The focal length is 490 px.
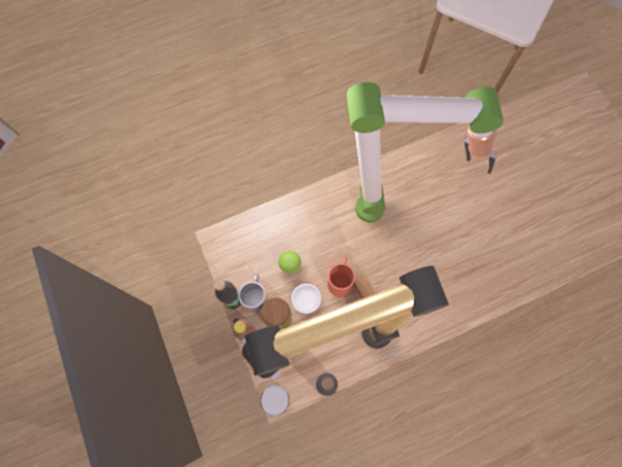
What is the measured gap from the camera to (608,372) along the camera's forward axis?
6.720ft

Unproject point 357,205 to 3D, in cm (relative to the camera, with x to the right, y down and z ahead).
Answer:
(15.0, -9.0, 158.3)

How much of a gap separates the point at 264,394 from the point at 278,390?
0.133 ft

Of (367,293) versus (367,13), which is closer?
(367,293)

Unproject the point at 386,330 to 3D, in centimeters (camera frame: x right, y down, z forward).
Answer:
(18.9, 24.3, 122.1)

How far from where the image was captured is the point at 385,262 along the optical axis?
1559 mm

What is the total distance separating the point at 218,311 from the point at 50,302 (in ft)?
3.161

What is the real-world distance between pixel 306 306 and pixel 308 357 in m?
0.153

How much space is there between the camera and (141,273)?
220.3 centimetres

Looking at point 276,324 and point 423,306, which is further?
point 276,324

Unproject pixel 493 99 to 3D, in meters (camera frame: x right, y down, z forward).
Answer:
(0.409, -0.300, 1.091)

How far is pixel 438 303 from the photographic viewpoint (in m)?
0.851

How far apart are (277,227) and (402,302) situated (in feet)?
2.606

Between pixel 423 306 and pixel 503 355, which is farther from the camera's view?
pixel 503 355

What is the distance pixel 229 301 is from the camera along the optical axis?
1.398 m

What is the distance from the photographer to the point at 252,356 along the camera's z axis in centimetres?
89.4

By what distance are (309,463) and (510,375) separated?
0.914 metres

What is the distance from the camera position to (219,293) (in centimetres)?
135.6

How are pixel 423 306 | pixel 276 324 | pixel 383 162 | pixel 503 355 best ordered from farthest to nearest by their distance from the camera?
pixel 503 355
pixel 383 162
pixel 276 324
pixel 423 306

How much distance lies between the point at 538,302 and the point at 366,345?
106.9 centimetres

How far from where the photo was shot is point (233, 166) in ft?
7.763

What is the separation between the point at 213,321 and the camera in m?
2.132

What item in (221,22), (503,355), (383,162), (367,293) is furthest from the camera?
(221,22)
